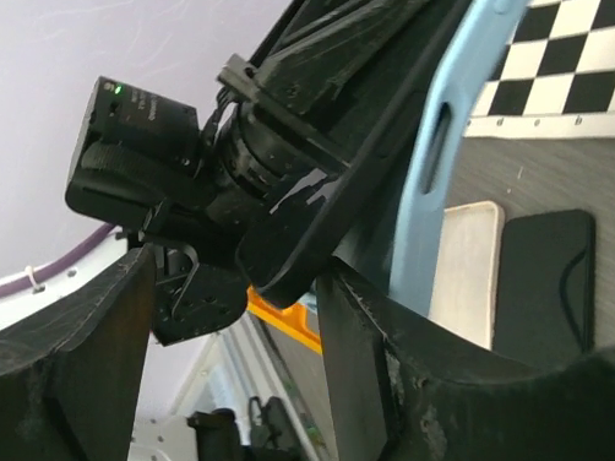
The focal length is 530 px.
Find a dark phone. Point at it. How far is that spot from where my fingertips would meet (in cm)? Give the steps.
Where the fingertips would meet: pixel (233, 264), depth: about 14.9 cm
Dark phone: pixel (545, 270), depth: about 39.8 cm
Forward = object depth - fingertip depth = 39.8 - 14.9 = 24.9 cm
Right of the fingertips: about 23.1 cm
Down from the fingertips: about 3.3 cm
Total distance = sqrt(forward^2 + right^2 + down^2) = sqrt(24.9^2 + 23.1^2 + 3.3^2) = 34.1 cm
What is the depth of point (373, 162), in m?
0.13
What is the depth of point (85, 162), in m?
0.25
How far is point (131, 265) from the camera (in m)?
0.13
